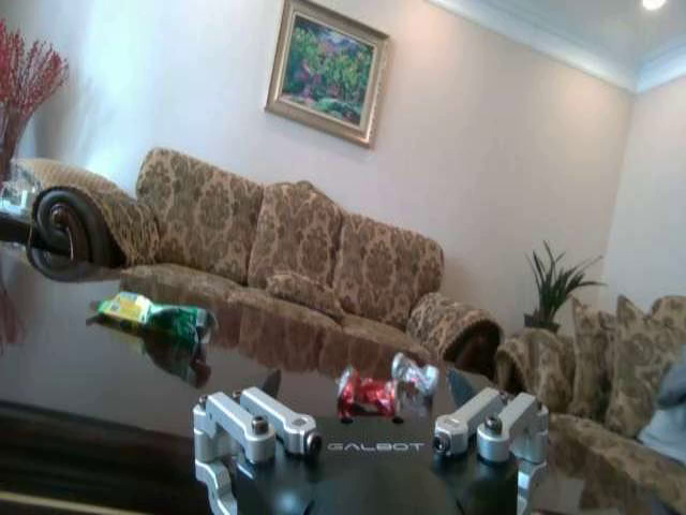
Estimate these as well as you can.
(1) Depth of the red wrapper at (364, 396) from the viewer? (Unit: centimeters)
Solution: I'd estimate 69.5 centimeters.
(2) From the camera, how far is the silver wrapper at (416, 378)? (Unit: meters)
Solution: It's about 0.904 meters away.
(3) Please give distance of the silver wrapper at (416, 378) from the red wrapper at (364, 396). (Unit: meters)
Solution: roughly 0.255 meters
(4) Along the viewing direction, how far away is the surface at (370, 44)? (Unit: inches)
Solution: Somewhere near 103.4 inches.
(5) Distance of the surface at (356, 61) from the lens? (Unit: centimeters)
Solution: 261.7 centimeters.
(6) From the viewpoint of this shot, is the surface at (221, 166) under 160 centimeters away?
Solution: No
